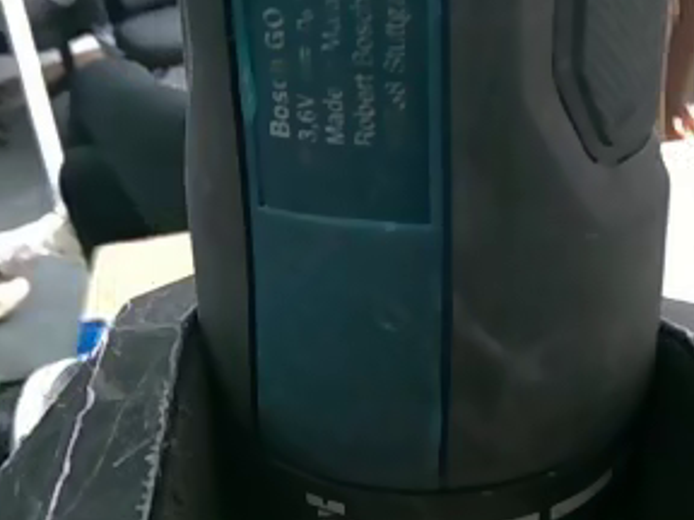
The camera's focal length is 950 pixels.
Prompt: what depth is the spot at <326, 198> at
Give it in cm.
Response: 6.2 centimetres

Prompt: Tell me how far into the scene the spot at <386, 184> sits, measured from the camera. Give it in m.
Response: 0.060 metres

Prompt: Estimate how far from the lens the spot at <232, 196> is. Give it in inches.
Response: 2.6 inches

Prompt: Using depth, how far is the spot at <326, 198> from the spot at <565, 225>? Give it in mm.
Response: 16 millimetres

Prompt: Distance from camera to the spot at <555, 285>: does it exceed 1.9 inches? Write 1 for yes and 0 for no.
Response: 1

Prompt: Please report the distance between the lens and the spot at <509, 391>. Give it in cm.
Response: 6.6 centimetres

